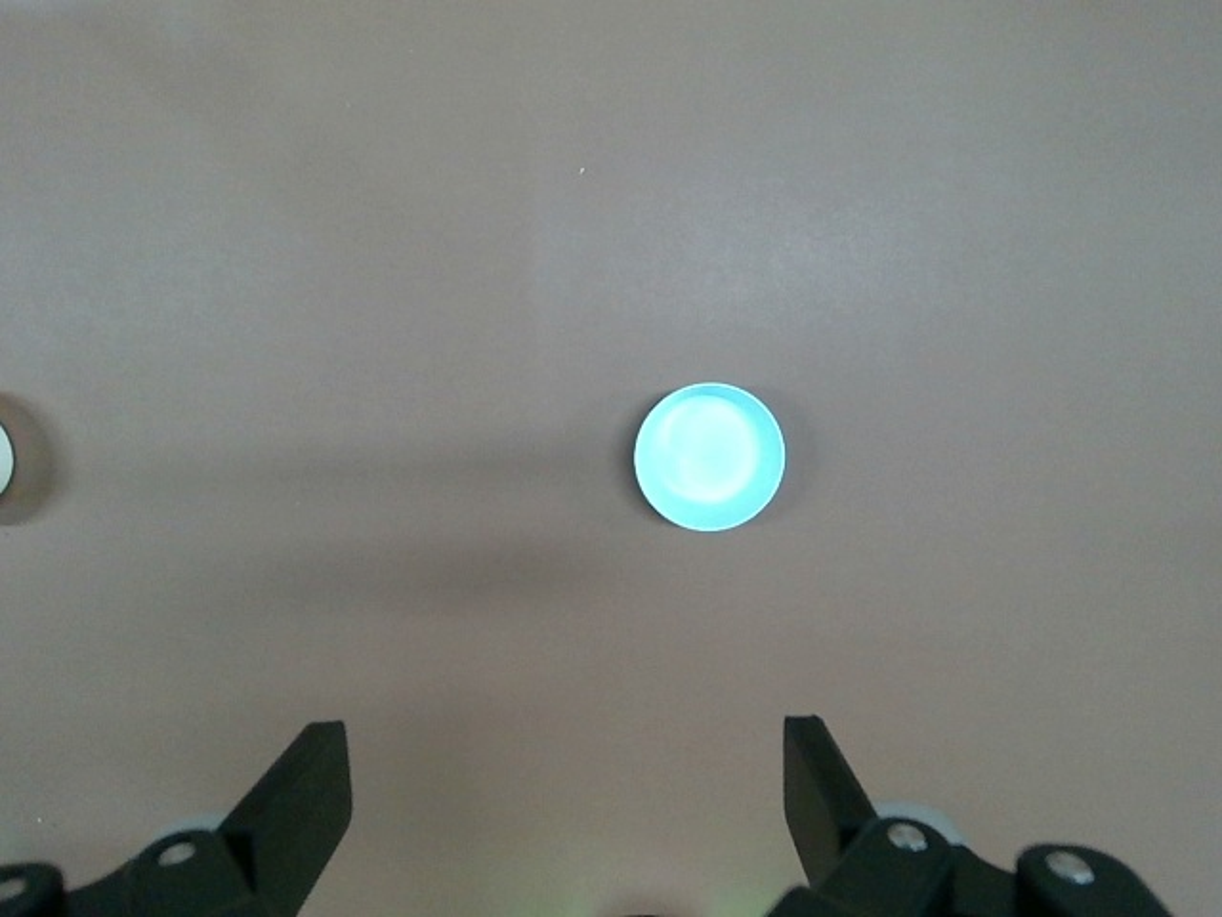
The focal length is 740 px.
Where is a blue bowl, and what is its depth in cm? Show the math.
Pixel: (707, 457)
Opposite edges: (632, 457), (785, 457)
Span in the image = 785 - 632 = 153 px
Real span ≈ 12.5 cm
Depth = focal length × real span / span in the image = 740 × 12.5 / 153 = 60.5 cm
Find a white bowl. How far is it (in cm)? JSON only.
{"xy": [6, 461], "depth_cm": 64.4}
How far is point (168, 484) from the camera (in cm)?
66.0
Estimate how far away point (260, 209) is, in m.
0.617
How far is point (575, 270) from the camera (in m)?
0.617
